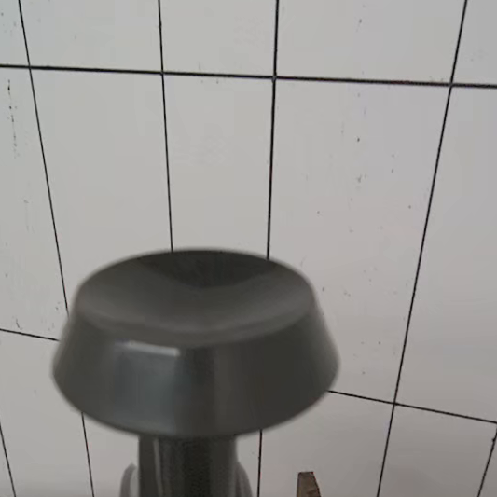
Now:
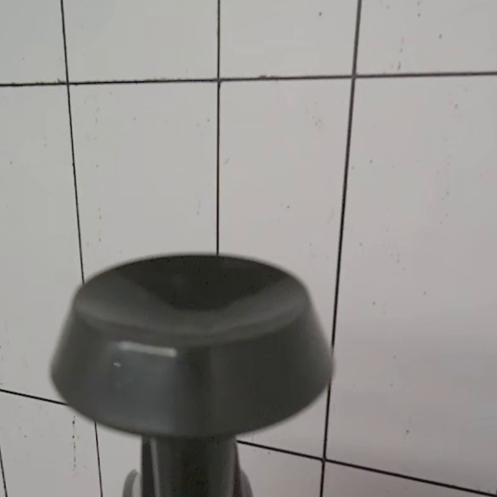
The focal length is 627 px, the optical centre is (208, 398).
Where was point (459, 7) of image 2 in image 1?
out of view
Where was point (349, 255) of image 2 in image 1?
out of view
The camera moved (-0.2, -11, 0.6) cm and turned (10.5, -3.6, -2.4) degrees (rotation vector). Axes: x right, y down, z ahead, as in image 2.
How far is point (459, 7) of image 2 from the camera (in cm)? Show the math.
Same point in image 1: out of view, so can't triangulate
Estimated depth ≈ 22.2 cm
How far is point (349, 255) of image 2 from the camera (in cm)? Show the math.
Same point in image 1: out of view, so can't triangulate
Estimated depth ≈ 26.9 cm
